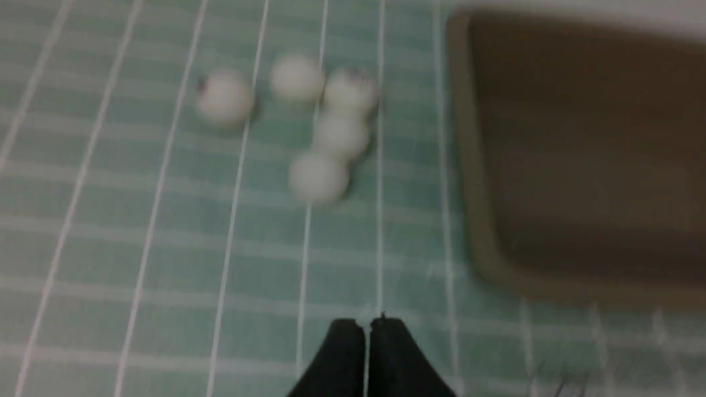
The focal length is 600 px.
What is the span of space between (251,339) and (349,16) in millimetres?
266

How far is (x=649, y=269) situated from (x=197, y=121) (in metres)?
0.315

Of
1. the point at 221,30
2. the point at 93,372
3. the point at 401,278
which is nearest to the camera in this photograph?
the point at 93,372

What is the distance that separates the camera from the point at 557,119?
1.474 ft

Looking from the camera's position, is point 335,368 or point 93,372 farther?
point 93,372

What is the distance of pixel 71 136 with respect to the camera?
37.2 centimetres

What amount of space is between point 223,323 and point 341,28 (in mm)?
247

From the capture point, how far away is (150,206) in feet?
1.178

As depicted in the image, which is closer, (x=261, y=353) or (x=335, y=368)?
(x=335, y=368)

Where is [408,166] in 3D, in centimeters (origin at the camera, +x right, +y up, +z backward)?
(3.8, 2.2, -40.9)

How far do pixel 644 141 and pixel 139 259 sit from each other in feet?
1.207

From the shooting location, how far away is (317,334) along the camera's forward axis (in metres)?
0.341

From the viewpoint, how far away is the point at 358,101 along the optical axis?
0.403 metres

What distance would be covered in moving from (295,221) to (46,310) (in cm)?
14.4

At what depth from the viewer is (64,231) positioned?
342 mm

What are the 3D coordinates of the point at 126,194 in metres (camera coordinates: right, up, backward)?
(-0.135, 0.002, -0.360)

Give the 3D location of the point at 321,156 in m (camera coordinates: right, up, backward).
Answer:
(-0.020, 0.027, -0.386)

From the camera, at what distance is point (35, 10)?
0.415 metres

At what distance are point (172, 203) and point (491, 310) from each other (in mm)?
205

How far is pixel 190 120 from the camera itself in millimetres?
395

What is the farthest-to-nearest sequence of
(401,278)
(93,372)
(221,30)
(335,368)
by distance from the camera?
(221,30), (401,278), (93,372), (335,368)

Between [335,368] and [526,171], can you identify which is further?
[526,171]

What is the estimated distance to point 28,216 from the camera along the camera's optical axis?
1.122 feet
